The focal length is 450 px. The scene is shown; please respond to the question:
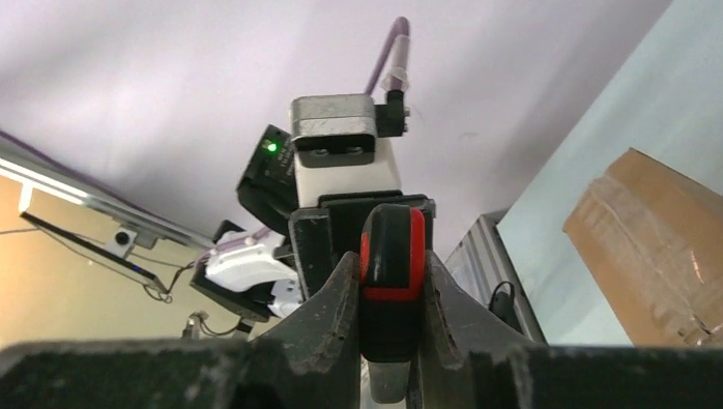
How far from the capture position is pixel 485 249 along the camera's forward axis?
77.3 cm

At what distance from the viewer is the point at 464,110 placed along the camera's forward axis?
2.459 ft

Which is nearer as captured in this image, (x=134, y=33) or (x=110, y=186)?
(x=134, y=33)

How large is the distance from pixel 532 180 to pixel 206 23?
22.69 inches

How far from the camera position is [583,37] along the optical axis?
0.680m

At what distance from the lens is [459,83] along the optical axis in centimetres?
72.7

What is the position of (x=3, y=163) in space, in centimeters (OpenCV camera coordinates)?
(-60.4, -7.0, 79.5)

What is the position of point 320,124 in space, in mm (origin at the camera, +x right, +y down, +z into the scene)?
(-20, -39, 222)

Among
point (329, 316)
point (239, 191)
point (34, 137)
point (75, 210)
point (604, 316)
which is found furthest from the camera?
point (75, 210)

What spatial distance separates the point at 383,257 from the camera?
4.76 inches

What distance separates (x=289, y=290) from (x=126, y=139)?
441 millimetres

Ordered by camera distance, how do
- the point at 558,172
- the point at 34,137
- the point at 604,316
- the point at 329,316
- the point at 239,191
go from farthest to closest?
the point at 34,137 > the point at 558,172 > the point at 604,316 > the point at 239,191 > the point at 329,316

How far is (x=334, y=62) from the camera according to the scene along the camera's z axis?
72.0 centimetres

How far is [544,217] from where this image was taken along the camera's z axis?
2.150 feet

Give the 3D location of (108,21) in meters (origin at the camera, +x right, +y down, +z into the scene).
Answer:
(-0.382, -0.278, 0.700)

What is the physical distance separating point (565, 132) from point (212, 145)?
619mm

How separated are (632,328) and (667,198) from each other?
0.100m

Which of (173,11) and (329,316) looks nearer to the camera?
(329,316)

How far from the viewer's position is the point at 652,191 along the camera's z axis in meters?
0.329

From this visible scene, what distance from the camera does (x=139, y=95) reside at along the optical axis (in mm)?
758

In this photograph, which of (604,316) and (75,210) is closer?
(604,316)

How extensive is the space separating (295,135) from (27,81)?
29.59 inches

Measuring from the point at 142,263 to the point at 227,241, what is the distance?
462mm
